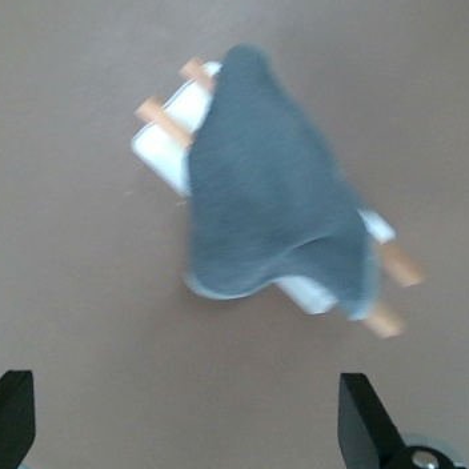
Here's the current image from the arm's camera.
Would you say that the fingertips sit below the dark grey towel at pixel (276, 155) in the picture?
Yes.
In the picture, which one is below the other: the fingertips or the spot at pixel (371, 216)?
In the picture, the fingertips are below the spot at pixel (371, 216).
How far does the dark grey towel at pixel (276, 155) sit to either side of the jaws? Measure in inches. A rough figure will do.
Looks like 2in right.
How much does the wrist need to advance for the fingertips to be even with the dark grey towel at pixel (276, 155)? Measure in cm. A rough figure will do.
24cm.
